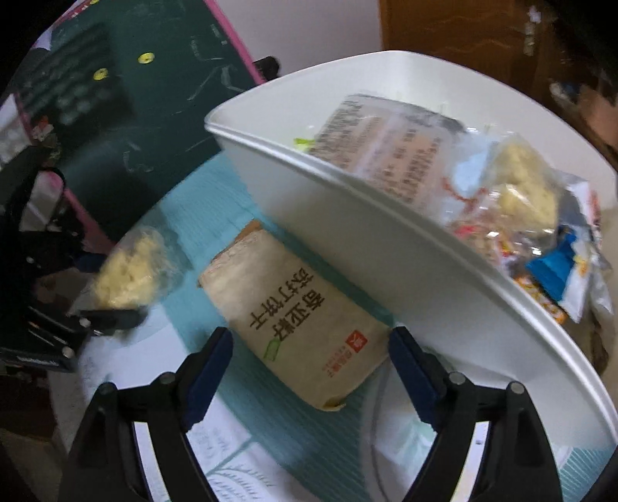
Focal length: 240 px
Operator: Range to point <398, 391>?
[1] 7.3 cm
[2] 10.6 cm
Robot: 2
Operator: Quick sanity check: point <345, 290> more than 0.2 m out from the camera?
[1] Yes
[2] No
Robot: 2
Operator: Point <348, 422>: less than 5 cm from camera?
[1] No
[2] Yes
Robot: 1
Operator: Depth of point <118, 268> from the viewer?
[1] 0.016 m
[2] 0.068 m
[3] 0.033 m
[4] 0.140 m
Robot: 4
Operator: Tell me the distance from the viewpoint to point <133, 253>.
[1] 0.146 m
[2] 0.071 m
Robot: 1
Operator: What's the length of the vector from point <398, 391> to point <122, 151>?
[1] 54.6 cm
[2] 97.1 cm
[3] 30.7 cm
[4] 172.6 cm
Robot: 1
